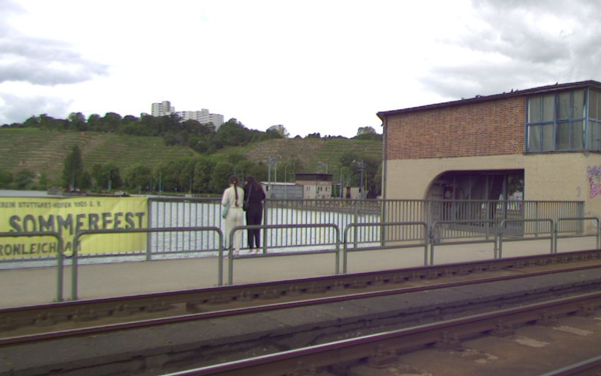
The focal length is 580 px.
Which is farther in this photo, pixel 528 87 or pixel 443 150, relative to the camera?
pixel 443 150

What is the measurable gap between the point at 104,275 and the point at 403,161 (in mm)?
20574

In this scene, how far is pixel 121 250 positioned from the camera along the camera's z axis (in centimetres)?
1147

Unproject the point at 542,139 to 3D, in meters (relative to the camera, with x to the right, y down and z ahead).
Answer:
(9.46, -1.85, 21.62)

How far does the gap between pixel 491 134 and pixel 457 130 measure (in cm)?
196

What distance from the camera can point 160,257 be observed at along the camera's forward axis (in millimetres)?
12159

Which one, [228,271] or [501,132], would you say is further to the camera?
[501,132]

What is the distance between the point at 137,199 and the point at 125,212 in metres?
0.32

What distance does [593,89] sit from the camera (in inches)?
785

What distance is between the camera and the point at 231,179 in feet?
40.6

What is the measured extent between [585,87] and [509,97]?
136 inches

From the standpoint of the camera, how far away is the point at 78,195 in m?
11.2

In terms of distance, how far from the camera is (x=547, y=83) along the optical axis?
21043 mm

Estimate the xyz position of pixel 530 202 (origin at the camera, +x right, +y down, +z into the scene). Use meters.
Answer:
(9.08, 0.52, 21.86)

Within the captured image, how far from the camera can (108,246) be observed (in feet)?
37.4

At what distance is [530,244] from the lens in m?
15.5

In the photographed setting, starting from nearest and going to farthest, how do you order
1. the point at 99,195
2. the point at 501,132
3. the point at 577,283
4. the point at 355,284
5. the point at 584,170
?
the point at 577,283 < the point at 355,284 < the point at 99,195 < the point at 584,170 < the point at 501,132

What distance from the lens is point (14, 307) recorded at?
7872 millimetres

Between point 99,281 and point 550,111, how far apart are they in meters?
17.8

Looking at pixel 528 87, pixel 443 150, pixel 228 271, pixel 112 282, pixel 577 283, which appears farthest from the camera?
pixel 443 150

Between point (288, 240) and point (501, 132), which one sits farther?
point (501, 132)

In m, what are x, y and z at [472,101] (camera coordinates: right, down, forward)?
(7.55, -3.66, 24.69)

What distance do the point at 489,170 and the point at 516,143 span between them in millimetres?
3246
